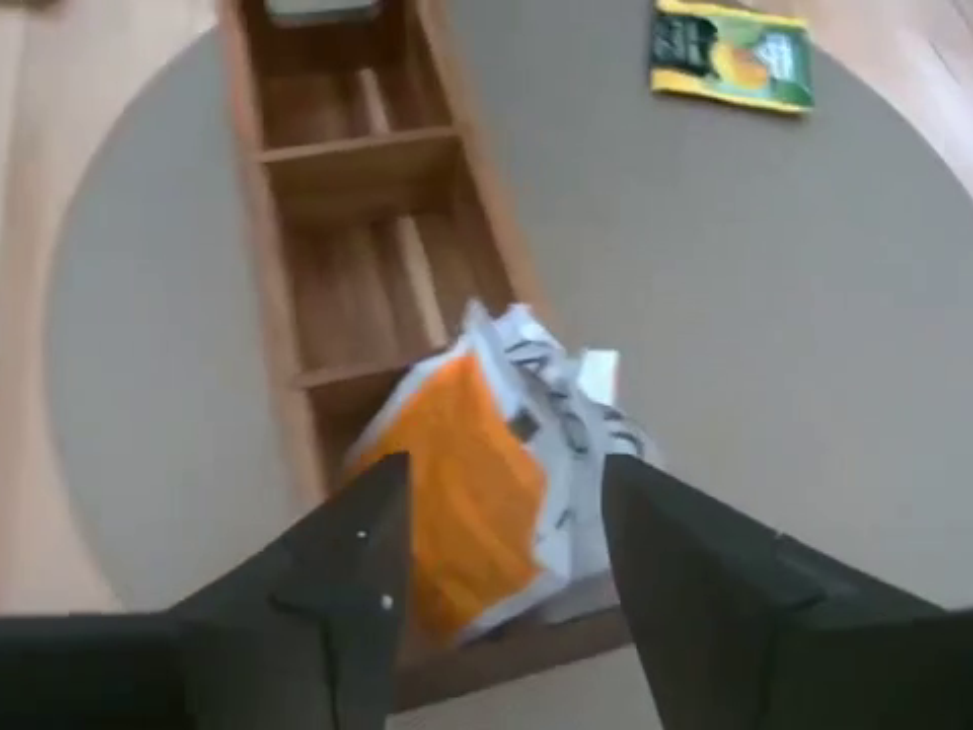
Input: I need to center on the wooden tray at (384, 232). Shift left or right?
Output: left
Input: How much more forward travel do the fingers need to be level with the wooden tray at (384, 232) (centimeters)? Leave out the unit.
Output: 15.1
